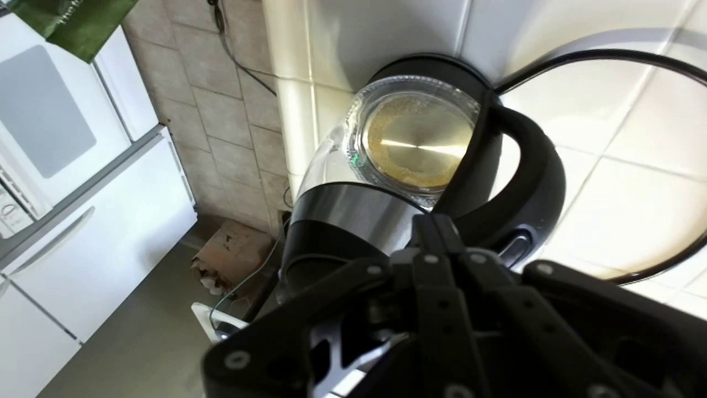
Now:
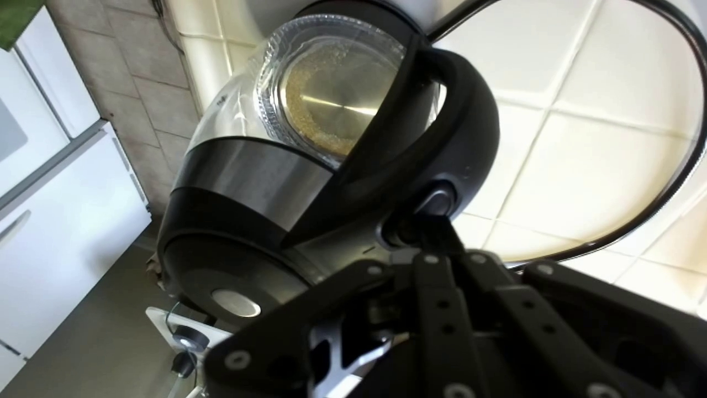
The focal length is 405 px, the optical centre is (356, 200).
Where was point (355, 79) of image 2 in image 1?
[431, 125]
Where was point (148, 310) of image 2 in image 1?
[193, 306]
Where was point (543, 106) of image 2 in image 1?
[595, 152]
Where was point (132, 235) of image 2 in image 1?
[179, 233]
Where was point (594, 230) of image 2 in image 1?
[638, 262]
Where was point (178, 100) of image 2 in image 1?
[231, 109]
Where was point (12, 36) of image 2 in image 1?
[93, 50]
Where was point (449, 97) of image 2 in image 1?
[524, 159]
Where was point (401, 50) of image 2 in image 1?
[476, 106]
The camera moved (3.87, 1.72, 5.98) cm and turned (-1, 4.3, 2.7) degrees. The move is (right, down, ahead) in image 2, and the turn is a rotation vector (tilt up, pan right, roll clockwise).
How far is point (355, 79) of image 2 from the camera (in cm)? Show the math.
In image 1: (431, 125)
Lens distortion: small
With the camera's turn undone = (431, 125) rotated by (1, -4.3, -2.7) degrees = (396, 116)
Shift in x = 396 - 355 = 41 px
Pixels from centre = 396 - 356 = 40 px
Depth = (focal length * move right - pixels from centre * move ahead) / shift = (405 * 3.87 - 40 * 5.98) / 41 = (1567.35 - 239.2) / 41 = 1328.15 / 41 = 32.4 cm
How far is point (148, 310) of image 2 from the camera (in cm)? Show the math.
In image 1: (193, 306)
Lens distortion: small
With the camera's turn undone = (193, 306) rotated by (1, -4.3, -2.7) degrees = (163, 310)
Shift in x = 163 - 148 = 15 px
Pixels from centre = 163 - 356 = -193 px
Depth = (focal length * move right - pixels from centre * move ahead) / shift = (405 * 3.87 - (-193) * 5.98) / 15 = (1567.35 - (-1154.14)) / 15 = 2721.49 / 15 = 181.4 cm
